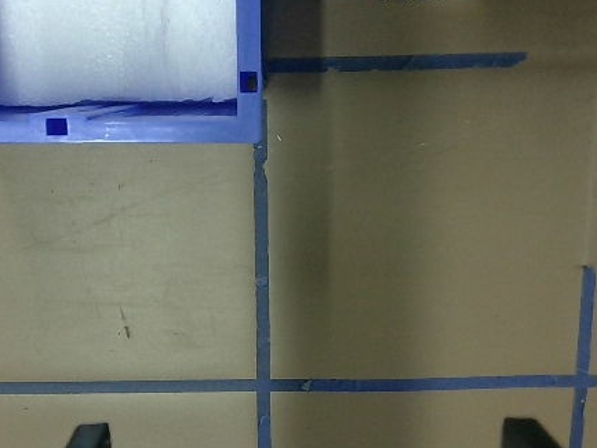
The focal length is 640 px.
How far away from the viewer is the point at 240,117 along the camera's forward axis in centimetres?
30.7

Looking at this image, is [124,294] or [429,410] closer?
[124,294]

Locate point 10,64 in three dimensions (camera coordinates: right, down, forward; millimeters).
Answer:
(-187, -104, 400)

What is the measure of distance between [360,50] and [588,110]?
0.536 ft

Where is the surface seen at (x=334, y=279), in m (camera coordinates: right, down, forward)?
(0.026, 0.040, 0.470)

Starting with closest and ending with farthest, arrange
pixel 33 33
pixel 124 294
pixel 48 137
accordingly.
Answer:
pixel 48 137
pixel 33 33
pixel 124 294

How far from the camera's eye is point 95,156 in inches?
17.39

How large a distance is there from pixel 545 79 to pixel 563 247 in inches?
4.77

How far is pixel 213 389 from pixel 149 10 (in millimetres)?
277

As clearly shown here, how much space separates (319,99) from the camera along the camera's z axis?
1.448 ft

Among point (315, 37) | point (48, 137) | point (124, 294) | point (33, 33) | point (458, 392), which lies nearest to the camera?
point (48, 137)

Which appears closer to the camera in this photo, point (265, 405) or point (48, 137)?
point (48, 137)

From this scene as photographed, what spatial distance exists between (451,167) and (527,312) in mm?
123

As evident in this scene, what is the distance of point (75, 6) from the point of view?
0.397m

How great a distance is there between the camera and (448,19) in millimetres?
434

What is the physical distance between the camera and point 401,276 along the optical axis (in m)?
0.472

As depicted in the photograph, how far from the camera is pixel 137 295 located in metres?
0.465

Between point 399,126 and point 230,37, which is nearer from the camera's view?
point 230,37

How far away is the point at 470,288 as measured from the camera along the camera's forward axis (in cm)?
47.7

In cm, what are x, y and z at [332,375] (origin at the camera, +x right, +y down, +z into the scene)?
(2.6, 11.4, 48.7)

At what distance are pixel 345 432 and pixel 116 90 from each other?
0.305m

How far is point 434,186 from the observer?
0.459 metres

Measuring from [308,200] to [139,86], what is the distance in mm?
141
